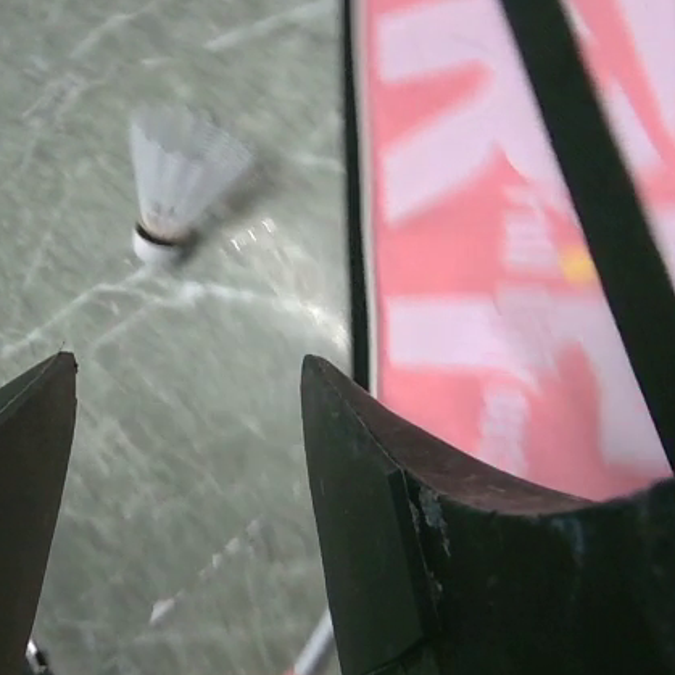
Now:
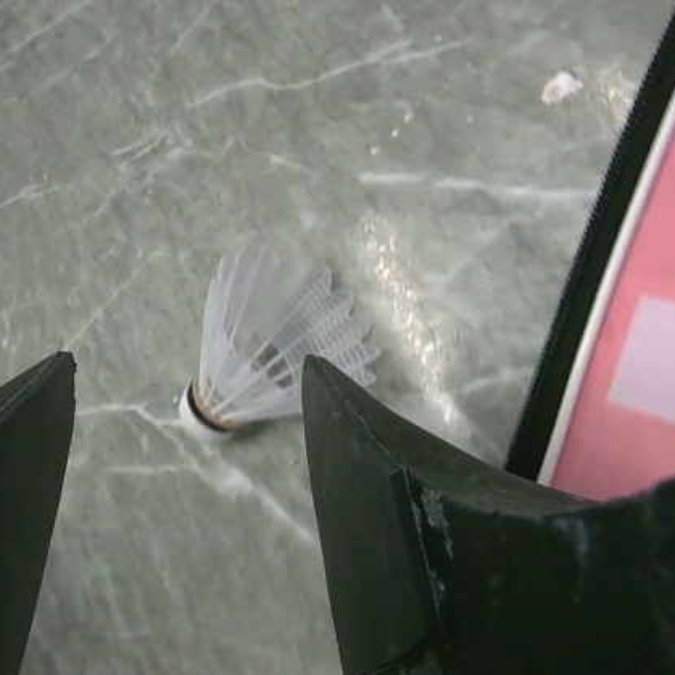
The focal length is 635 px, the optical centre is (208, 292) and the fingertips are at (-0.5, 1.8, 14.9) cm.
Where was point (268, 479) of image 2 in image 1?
[212, 275]
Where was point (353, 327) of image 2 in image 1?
[234, 141]
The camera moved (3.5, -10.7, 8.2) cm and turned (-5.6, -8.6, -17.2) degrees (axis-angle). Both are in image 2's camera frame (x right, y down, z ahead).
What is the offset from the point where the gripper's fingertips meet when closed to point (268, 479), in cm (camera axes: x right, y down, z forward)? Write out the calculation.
Same point in image 1: (212, 275)
Lens distortion: small
With the camera's turn undone = (212, 275) rotated by (5.6, 8.6, 17.2) degrees = (322, 229)
Shift in y = 229 - 479 = -250 px
Pixels from centre = 229 - 292 = -63 px
Depth = (focal length * move down - pixels from centre * move ahead) / shift = (635 * (-10.7) - (-63) * 8.2) / (-250) = (-6794.5 - (-516.6)) / (-250) = -6277.9 / (-250) = 25.1 cm
Right of the camera = (x - centre x) * depth / focal length = (268 - 208) * 25.1 / 635 = 2.4 cm
Down from the camera = (y - centre y) * depth / focal length = (479 - 292) * 25.1 / 635 = 7.4 cm
From the fingertips = (right, down, depth) - fingertips = (2.4, 7.4, 25.1) - (-0.5, 1.8, 14.9) = (2.9, 5.6, 10.2) cm
Is that point where the fingertips would close? no
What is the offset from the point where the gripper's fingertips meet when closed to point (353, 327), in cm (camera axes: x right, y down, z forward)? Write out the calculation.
Same point in image 1: (234, 141)
Lens distortion: small
With the camera's turn undone = (234, 141) rotated by (5.6, 8.6, 17.2) degrees = (387, 100)
Shift in y = 100 - 327 = -227 px
Pixels from centre = 100 - 292 = -192 px
Depth = (focal length * move down - pixels from centre * move ahead) / shift = (635 * (-10.7) - (-192) * 8.2) / (-227) = (-6794.5 - (-1574.4)) / (-227) = -5220.1 / (-227) = 23.0 cm
Right of the camera = (x - centre x) * depth / focal length = (353 - 208) * 23.0 / 635 = 5.3 cm
Down from the camera = (y - centre y) * depth / focal length = (327 - 292) * 23.0 / 635 = 1.3 cm
From the fingertips = (right, down, depth) - fingertips = (5.3, 1.3, 23.0) - (-0.5, 1.8, 14.9) = (5.8, -0.5, 8.1) cm
Is that point where the fingertips would close? no
